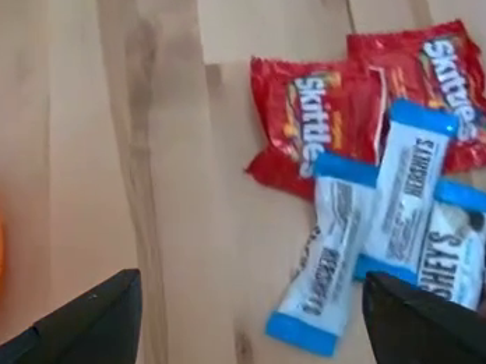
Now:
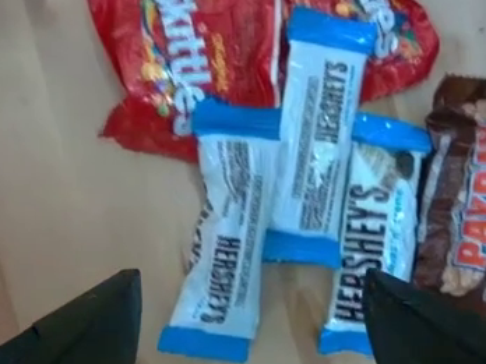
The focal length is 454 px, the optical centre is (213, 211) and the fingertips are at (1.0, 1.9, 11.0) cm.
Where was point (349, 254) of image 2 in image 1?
[425, 284]
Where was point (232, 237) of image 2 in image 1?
[334, 250]
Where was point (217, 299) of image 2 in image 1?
[317, 295]
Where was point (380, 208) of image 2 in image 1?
[453, 251]
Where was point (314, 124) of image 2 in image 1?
[404, 181]
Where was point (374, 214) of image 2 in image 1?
[448, 254]
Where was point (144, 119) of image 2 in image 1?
[279, 163]
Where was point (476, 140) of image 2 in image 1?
out of view
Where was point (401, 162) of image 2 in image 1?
[474, 219]
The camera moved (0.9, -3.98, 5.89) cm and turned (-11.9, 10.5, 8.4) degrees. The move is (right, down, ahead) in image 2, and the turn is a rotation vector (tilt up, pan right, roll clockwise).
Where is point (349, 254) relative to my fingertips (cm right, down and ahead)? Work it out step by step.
Same point in image 1: (425, 284)
Lens distortion: small
With the camera's turn undone = (425, 284) rotated by (11.9, -10.5, -8.4) degrees = (331, 164)
Disparity in y = 164 - 254 = -90 px
Pixels from centre = 164 - 211 = -47 px
Depth = (focal length * move down - pixels from centre * move ahead) / disparity = (454 * (-3.98) - (-47) * 5.89) / (-90) = (-1806.92 - (-276.83)) / (-90) = -1530.09 / (-90) = 17.0 cm
Right of the camera = (x - centre x) * depth / focal length = (349 - 213) * 17.0 / 454 = 5.1 cm
Down from the camera = (y - centre y) * depth / focal length = (254 - 211) * 17.0 / 454 = 1.6 cm
Offset = (right, down, depth) - fingertips = (5.1, 1.6, 17.0) - (1.0, 1.9, 11.0) = (4.1, -0.3, 6.0) cm
Between the fingers? no
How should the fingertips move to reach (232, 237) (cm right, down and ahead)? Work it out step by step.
Same point in image 1: (334, 250)
Lens distortion: small
With the camera's turn undone = (334, 250) rotated by (11.9, -10.5, -8.4) degrees = (246, 144)
Disparity in y = 144 - 237 = -93 px
Pixels from centre = 144 - 211 = -67 px
Depth = (focal length * move down - pixels from centre * move ahead) / disparity = (454 * (-3.98) - (-67) * 5.89) / (-93) = (-1806.92 - (-394.63)) / (-93) = -1412.29 / (-93) = 15.2 cm
Right of the camera = (x - centre x) * depth / focal length = (232 - 213) * 15.2 / 454 = 0.6 cm
Down from the camera = (y - centre y) * depth / focal length = (237 - 211) * 15.2 / 454 = 0.9 cm
Offset = (right, down, depth) - fingertips = (0.6, 0.9, 15.2) - (1.0, 1.9, 11.0) = (-0.4, -1.0, 4.2) cm
Between the fingers? no
